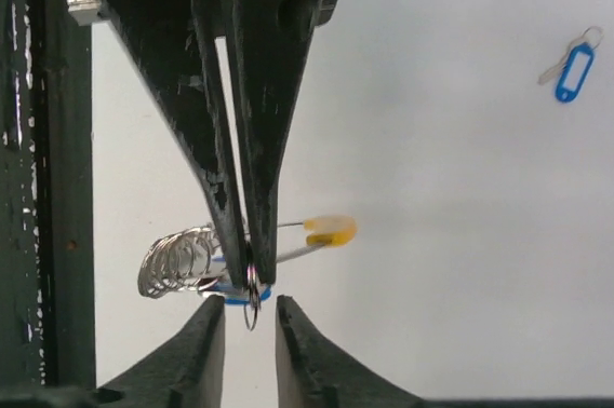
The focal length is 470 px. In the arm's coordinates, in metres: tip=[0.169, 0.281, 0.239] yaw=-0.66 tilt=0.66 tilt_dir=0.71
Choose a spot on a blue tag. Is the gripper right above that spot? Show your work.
Blue tag: at (579, 60)
Spot straight below the gripper: (207, 202)
Error right in the picture ≈ 0.321 m
Error up in the picture ≈ 0.114 m
Picture right, in the arm's axes = (cos(yaw), sin(yaw)) = (cos(-0.66), sin(-0.66)) = (0.790, -0.613)
Picture up, in the arm's axes = (-sin(yaw), cos(yaw)) = (0.613, 0.790)
Move = error right · picture right + error up · picture up = 0.321 · (0.790, -0.613) + 0.114 · (0.613, 0.790) = (0.323, -0.107) m
Target = tip + move = (0.169, 0.281) + (0.323, -0.107) = (0.492, 0.174) m
Distance to move = √(0.323² + (-0.107)²) = 0.340 m
Lined up (within 0.02 m)? 0.340 ≥ 0.02, so no
